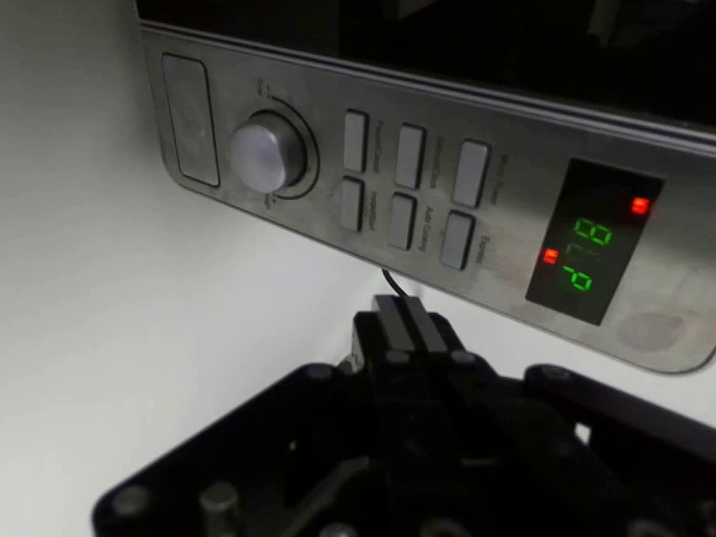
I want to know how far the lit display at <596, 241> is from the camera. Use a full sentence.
The lit display at <596, 241> has a depth from the camera of 18.3 cm.

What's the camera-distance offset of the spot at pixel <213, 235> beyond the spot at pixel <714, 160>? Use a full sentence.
The depth gap between the spot at pixel <714, 160> and the farther spot at pixel <213, 235> is 20.9 cm.

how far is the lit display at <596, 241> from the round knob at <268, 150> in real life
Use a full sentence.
The 3D distance between the round knob at <268, 150> and the lit display at <596, 241> comes to 11.9 cm.

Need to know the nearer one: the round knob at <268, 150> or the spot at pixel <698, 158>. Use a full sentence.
Looking at the round knob at <268, 150> and the spot at pixel <698, 158>, what sits nearer the lens is the spot at pixel <698, 158>.

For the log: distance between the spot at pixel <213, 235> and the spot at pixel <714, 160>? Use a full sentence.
A string stretched from the spot at pixel <213, 235> to the spot at pixel <714, 160> would measure 27.6 cm.

